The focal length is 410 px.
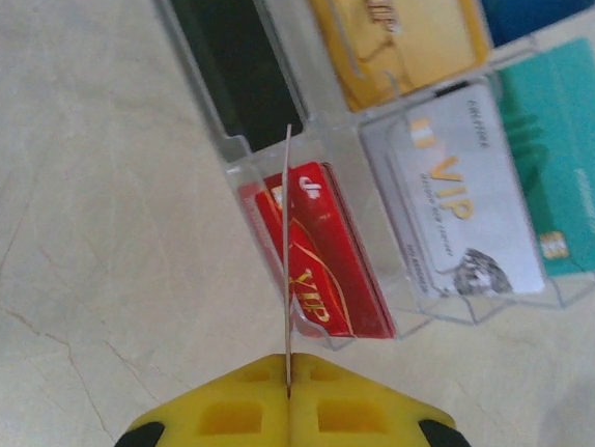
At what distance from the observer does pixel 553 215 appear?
0.16m

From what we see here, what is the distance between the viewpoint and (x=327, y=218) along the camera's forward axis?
0.580ft

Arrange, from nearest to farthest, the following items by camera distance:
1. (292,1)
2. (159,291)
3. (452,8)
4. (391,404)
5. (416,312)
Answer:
(391,404)
(452,8)
(292,1)
(159,291)
(416,312)

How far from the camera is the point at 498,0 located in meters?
0.14

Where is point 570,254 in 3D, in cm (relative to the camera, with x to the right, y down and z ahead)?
(10.7, 1.2, 16.1)

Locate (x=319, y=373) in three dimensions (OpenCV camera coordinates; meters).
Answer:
(0.004, 0.030, 0.080)

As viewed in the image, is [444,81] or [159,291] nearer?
[444,81]

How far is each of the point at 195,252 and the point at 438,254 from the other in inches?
4.50

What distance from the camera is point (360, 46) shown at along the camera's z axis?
0.17 metres

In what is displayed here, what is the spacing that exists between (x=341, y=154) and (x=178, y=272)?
97 millimetres

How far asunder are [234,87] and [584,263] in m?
0.16

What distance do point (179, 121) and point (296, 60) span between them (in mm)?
69

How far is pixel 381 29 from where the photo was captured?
0.16 m

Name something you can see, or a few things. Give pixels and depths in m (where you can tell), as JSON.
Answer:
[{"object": "thin card", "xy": [288, 234]}, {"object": "credit cards", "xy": [468, 207], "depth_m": 0.162}, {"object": "red card", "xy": [328, 266], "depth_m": 0.187}]

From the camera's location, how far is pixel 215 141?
204 mm

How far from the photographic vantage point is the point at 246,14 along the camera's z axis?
16.0cm

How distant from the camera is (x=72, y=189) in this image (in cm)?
17.9
